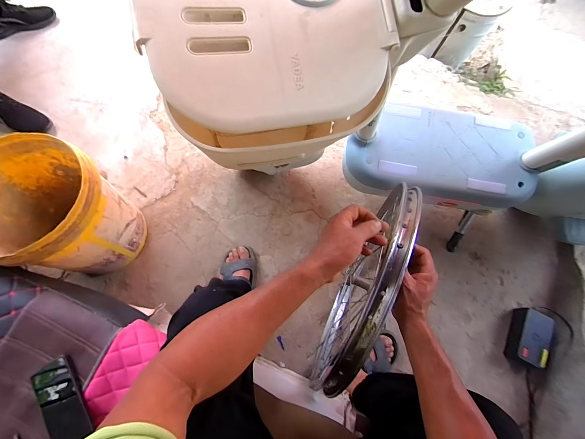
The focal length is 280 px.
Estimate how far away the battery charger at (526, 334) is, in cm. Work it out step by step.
Edge pixels: (536, 309), (524, 366)
Physical size: about 18.3 cm
Size in the image = sqrt((536 - 524)^2 + (366 - 309)^2) = 58 px
Depth = focal length * physical size / size in the image = 280 * 18.3 / 58 = 88.3 cm
